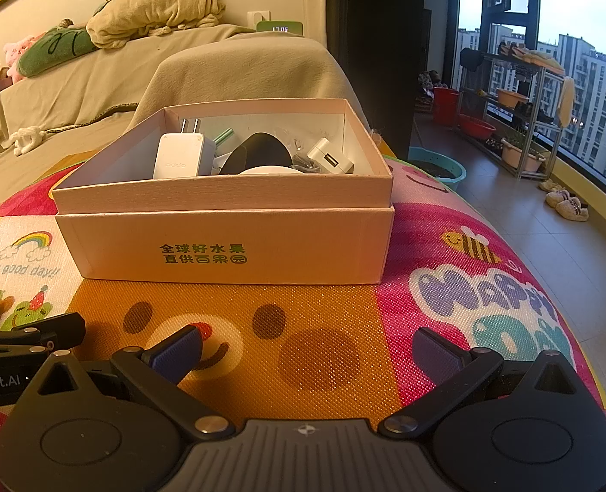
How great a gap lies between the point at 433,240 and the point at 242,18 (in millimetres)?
1199

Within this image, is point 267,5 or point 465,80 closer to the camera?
point 267,5

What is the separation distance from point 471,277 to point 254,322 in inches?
5.47

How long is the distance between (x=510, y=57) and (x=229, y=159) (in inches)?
87.01

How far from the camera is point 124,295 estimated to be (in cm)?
17.4

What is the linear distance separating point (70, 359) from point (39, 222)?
0.892ft

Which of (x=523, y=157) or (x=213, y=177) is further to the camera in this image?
(x=523, y=157)

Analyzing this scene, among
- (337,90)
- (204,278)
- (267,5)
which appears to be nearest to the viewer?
(204,278)

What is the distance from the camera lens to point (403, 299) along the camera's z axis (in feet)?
0.572

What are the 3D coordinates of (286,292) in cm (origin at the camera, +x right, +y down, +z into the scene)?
(-0.9, 2.6, 17.9)

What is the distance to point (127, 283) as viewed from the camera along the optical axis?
18.2cm

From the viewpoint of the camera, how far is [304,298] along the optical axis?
6.91 inches

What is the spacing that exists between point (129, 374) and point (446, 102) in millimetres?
2962

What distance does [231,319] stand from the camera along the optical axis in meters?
0.164

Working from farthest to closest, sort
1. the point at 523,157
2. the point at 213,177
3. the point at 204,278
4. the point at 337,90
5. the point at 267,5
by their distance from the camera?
the point at 523,157
the point at 267,5
the point at 337,90
the point at 204,278
the point at 213,177

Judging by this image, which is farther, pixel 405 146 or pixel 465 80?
pixel 465 80

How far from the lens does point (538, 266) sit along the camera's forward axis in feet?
3.393

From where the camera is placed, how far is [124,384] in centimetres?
7.1

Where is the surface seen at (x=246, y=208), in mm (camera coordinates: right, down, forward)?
(-27, -18, 154)

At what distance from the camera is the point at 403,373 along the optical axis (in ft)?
0.447

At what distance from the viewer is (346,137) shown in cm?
29.0

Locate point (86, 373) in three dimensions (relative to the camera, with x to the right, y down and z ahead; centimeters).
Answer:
(-5.7, 3.3, 6.5)

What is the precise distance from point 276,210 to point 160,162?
14.9cm
